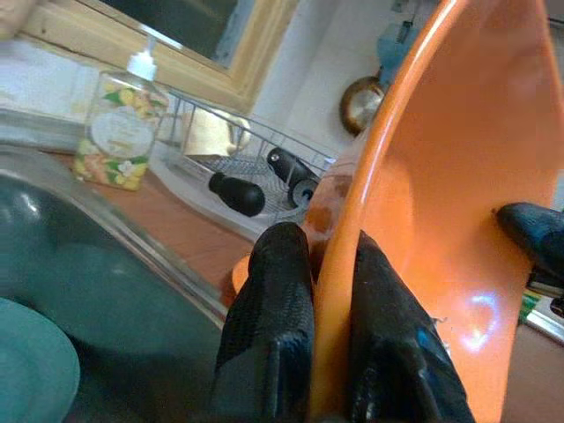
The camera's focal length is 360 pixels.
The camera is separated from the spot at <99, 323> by 33.9 cm.
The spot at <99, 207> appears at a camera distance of 35.2 cm.
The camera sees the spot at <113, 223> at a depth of 33.8 cm.
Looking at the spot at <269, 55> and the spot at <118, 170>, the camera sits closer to the spot at <118, 170>.
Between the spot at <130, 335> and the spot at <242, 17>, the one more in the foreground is the spot at <130, 335>.
